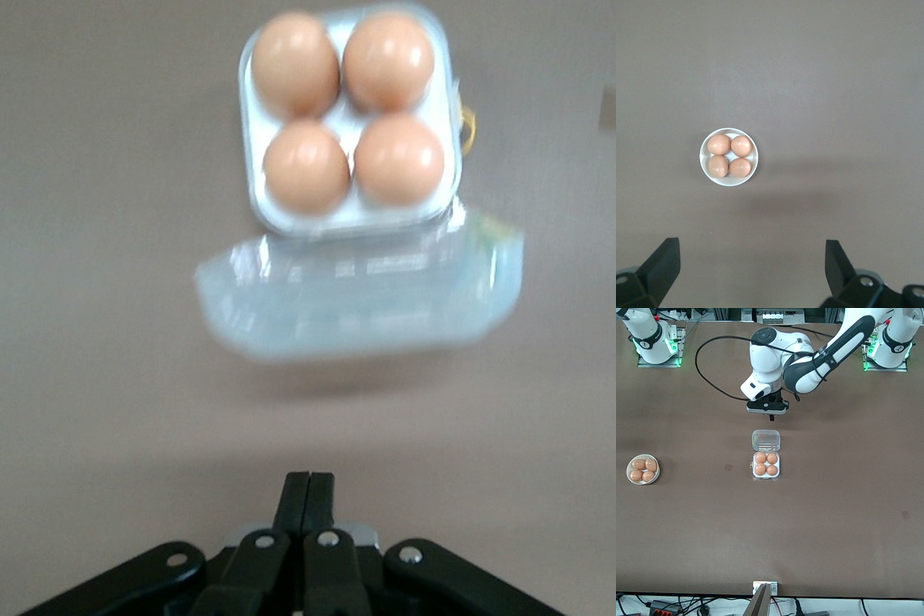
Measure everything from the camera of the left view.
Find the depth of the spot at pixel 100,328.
That's 10.9 in.
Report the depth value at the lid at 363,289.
It's roughly 9.1 in from the lens.
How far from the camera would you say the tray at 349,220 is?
Around 9.0 in.
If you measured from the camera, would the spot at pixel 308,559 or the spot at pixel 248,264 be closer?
That's the spot at pixel 308,559.
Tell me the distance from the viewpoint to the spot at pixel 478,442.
About 9.6 in from the camera.
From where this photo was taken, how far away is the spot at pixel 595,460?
Looks like 9.2 in.
